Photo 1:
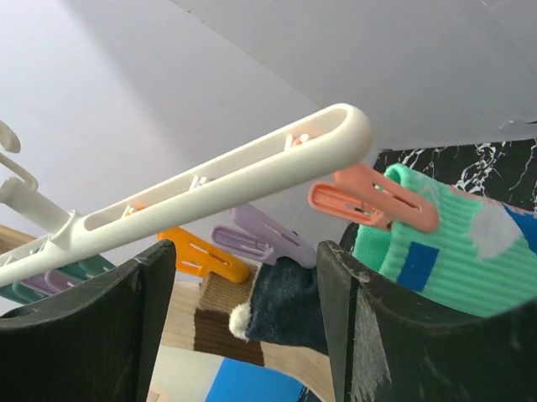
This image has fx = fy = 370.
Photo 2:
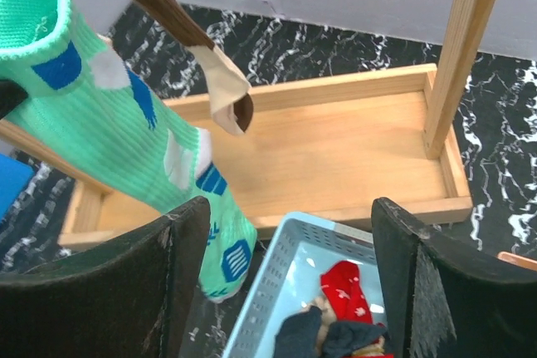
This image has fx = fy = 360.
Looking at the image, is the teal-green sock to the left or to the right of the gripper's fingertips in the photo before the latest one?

right

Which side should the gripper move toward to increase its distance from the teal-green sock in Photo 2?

right

